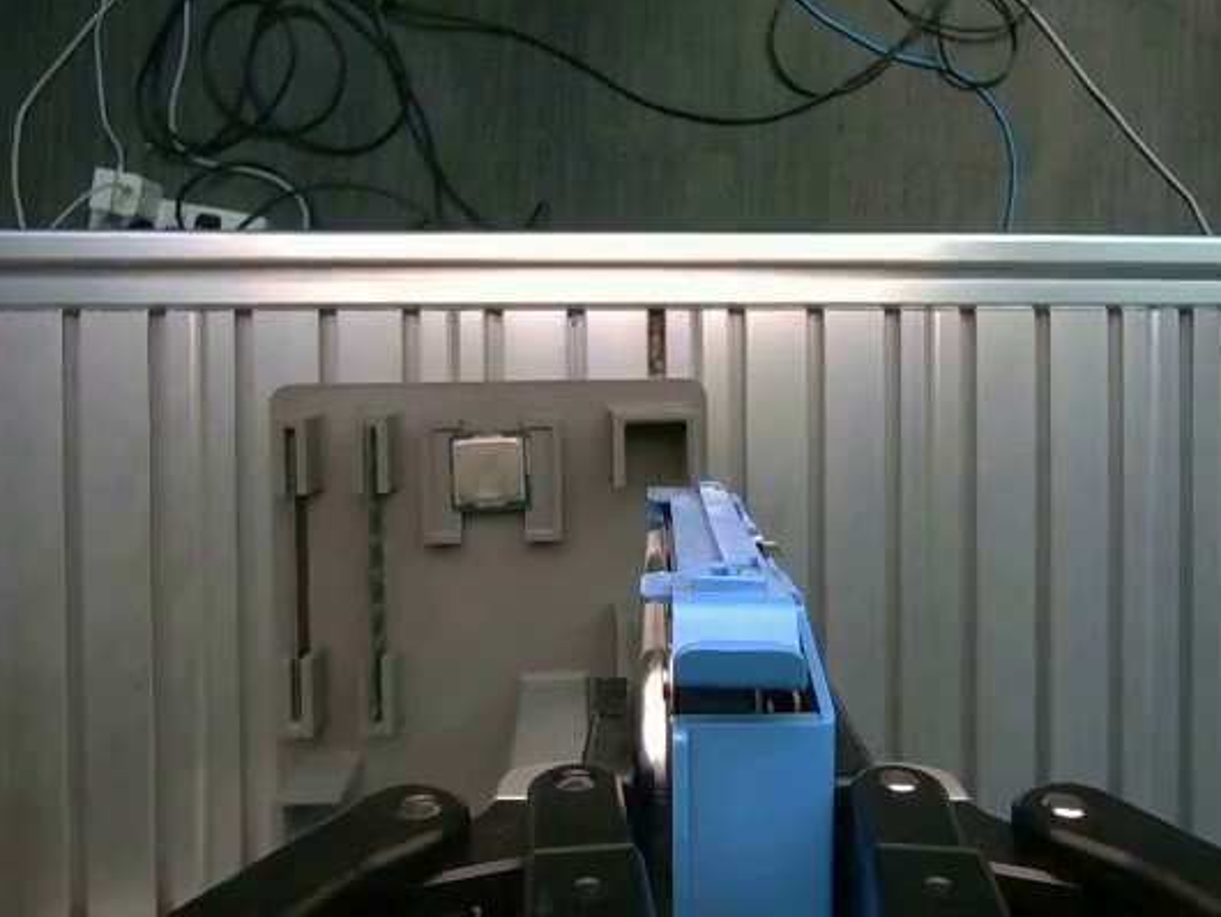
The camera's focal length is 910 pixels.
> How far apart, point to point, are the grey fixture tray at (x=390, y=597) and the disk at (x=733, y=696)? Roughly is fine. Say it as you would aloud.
Fourteen inches.
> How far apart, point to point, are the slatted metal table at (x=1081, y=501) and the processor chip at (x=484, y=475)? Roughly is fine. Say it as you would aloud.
Twelve inches.
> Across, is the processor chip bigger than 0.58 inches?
Yes.
